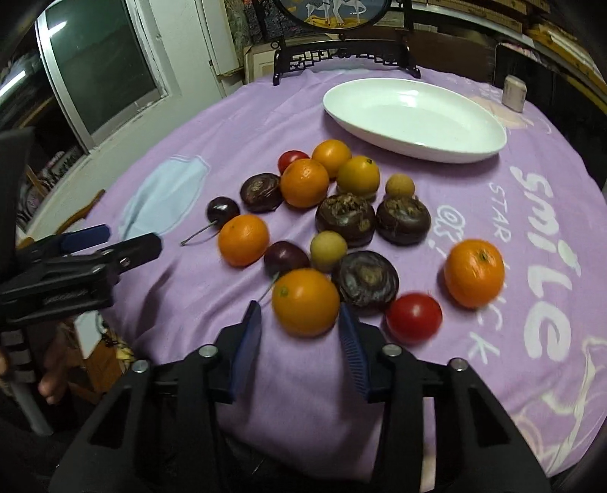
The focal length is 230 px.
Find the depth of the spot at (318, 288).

11.0 centimetres

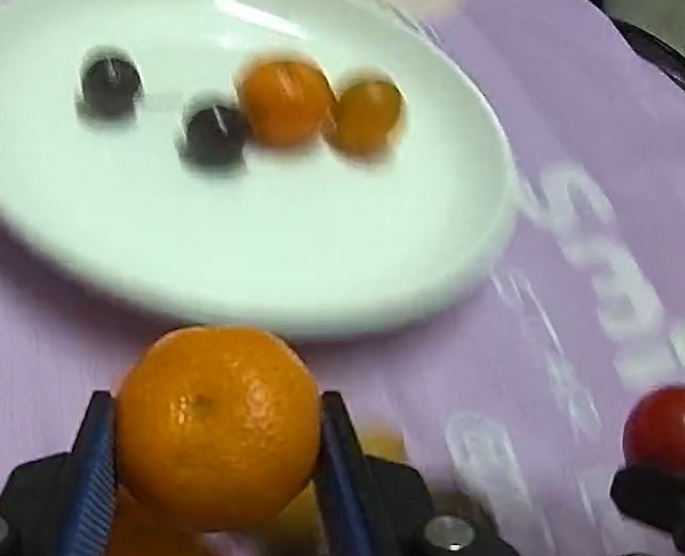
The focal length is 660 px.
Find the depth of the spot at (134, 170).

26.3 centimetres

